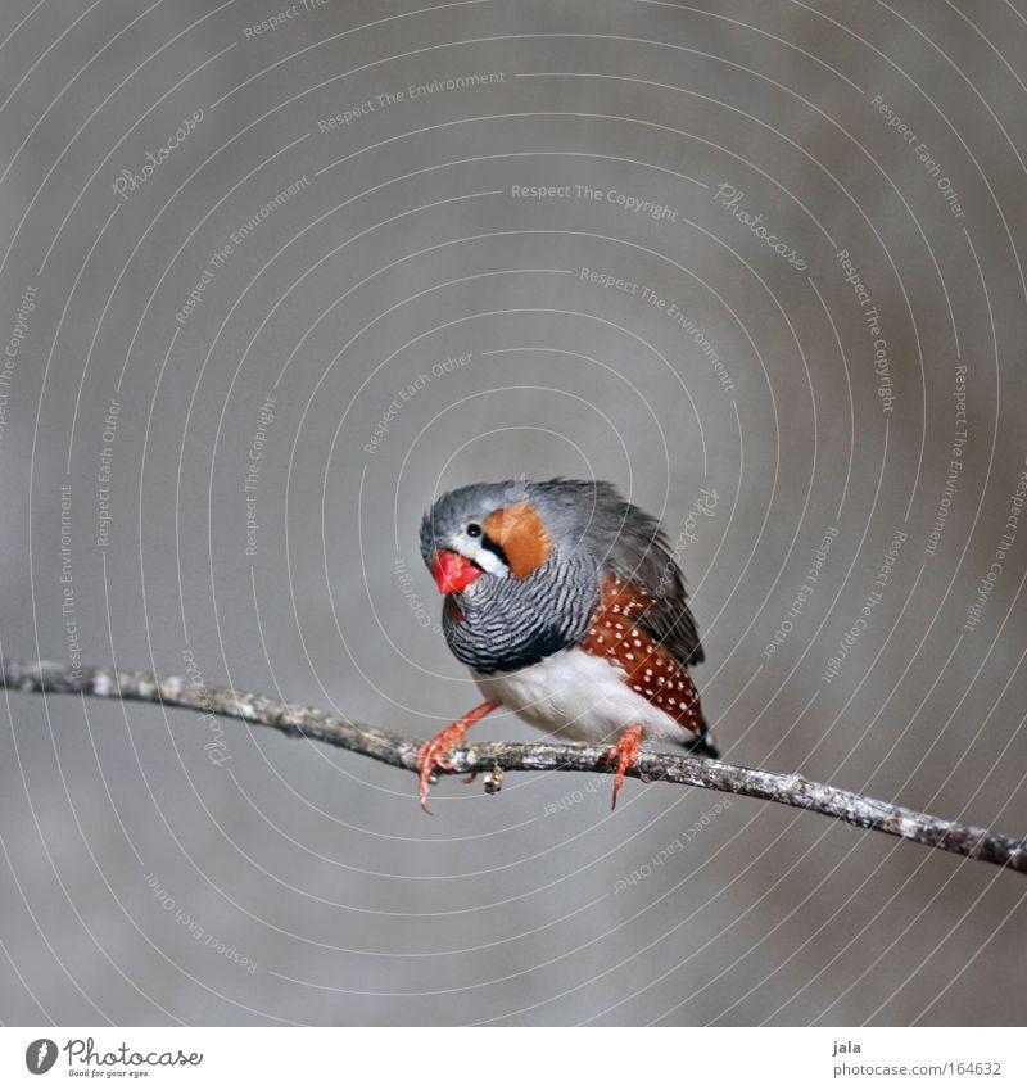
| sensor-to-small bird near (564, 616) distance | 0.37 m. |
